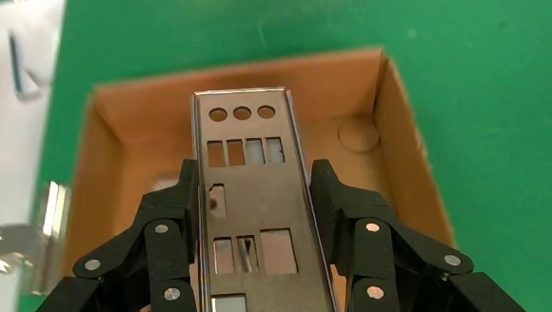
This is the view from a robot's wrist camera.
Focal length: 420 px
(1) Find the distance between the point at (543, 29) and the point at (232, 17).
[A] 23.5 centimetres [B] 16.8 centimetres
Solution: [A] 23.5 centimetres
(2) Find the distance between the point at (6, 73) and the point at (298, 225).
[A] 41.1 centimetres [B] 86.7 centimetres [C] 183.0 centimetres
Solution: [A] 41.1 centimetres
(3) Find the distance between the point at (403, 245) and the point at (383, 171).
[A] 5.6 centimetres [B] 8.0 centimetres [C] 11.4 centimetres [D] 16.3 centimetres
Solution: [D] 16.3 centimetres
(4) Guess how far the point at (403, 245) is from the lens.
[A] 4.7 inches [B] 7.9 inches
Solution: [A] 4.7 inches
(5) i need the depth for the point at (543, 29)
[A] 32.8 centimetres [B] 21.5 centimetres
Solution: [A] 32.8 centimetres
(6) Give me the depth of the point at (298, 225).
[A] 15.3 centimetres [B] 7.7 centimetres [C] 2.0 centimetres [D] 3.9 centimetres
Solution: [A] 15.3 centimetres
